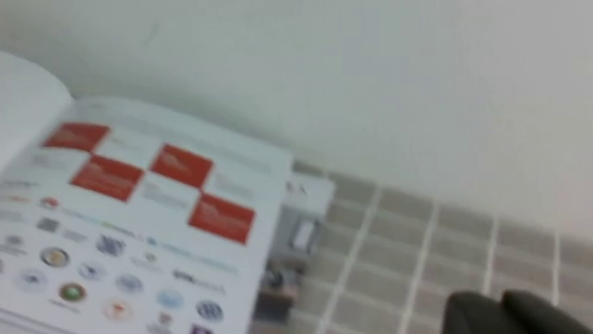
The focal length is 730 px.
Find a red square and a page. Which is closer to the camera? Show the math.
Red square: at (105, 176), depth: about 57.4 cm
Page: at (125, 232), depth: about 52.0 cm
Comparison: 52.0 < 57.4
Answer: page
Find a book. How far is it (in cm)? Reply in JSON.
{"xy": [79, 242], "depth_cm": 50.0}
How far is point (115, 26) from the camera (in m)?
0.671
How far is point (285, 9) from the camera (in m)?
0.597
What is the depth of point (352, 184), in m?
0.656
